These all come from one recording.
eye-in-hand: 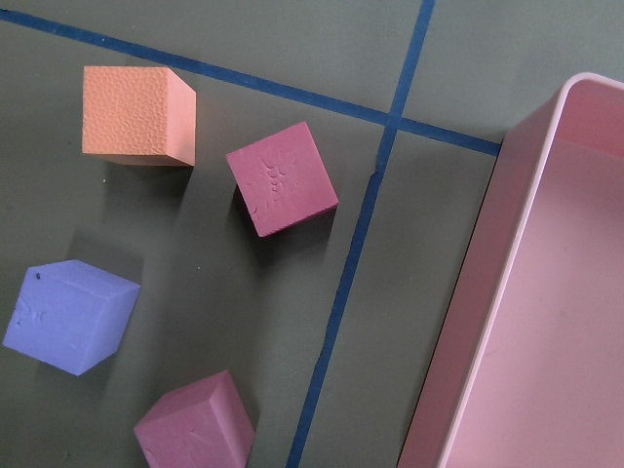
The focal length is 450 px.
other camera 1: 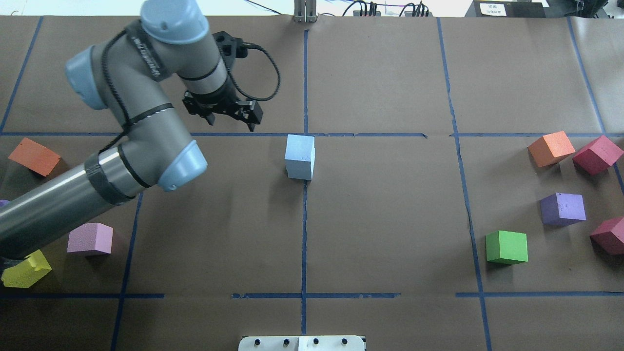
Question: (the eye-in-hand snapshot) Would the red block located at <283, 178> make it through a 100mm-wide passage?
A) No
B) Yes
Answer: B

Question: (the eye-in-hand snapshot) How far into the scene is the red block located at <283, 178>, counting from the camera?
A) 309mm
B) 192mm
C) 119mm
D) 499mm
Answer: A

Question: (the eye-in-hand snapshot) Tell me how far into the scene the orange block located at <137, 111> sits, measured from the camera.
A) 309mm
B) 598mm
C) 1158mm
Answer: A

